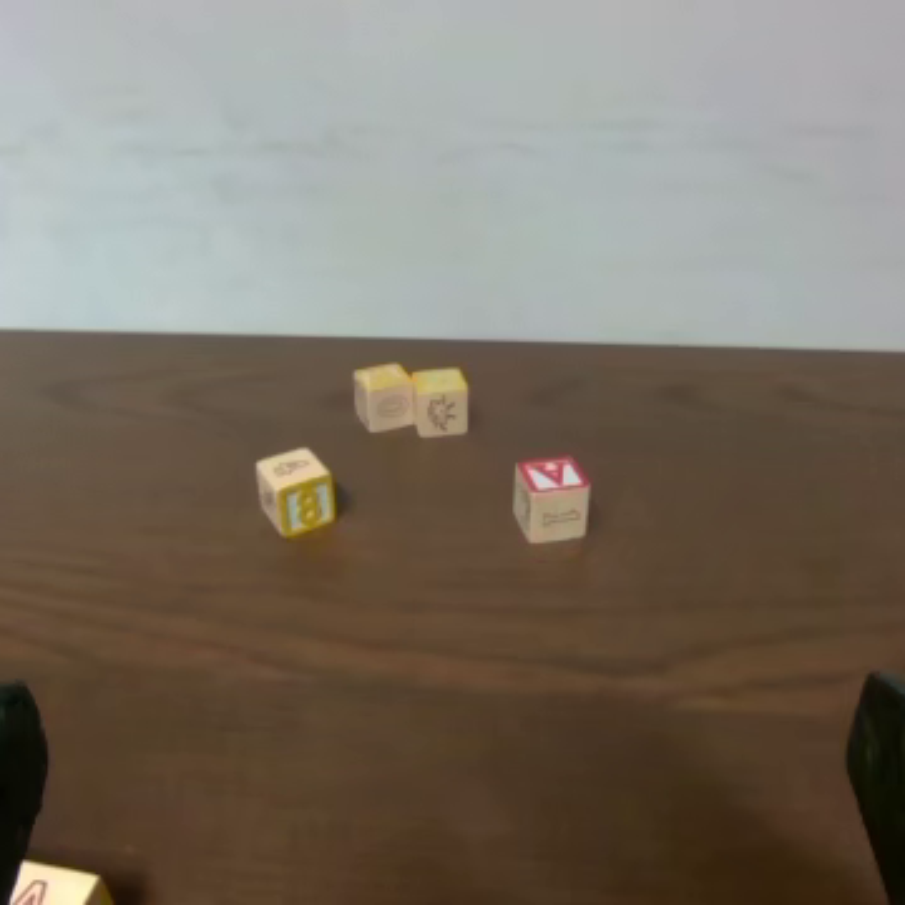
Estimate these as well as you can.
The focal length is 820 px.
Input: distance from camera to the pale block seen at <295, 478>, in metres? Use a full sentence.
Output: Measured from the camera, the pale block seen at <295, 478> is 0.395 m away.
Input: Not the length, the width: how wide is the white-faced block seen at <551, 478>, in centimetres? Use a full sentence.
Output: For the white-faced block seen at <551, 478>, the width is 3.4 cm.
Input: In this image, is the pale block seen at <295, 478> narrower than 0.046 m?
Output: yes
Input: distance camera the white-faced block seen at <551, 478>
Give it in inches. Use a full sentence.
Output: The white-faced block seen at <551, 478> appears at a camera distance of 15.2 in.
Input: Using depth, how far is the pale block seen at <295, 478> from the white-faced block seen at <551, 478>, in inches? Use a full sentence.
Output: The distance separating the pale block seen at <295, 478> and the white-faced block seen at <551, 478> is roughly 4.8 in.
